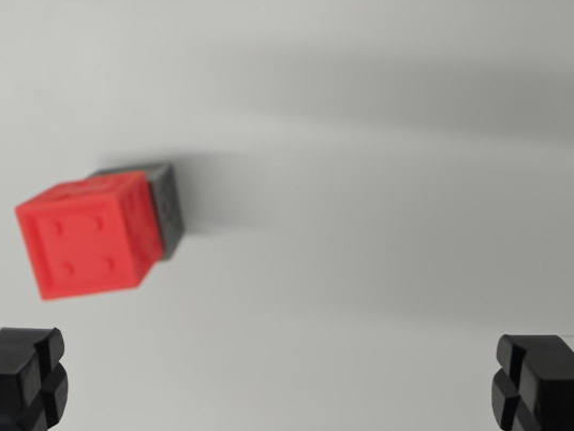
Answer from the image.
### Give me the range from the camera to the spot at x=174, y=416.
17.5 in

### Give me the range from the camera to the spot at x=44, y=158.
15.2 in

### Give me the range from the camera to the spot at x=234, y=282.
16.1 in

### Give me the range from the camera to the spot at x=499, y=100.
14.5 in

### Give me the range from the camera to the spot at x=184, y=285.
16.2 in

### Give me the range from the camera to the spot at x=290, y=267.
16.0 in

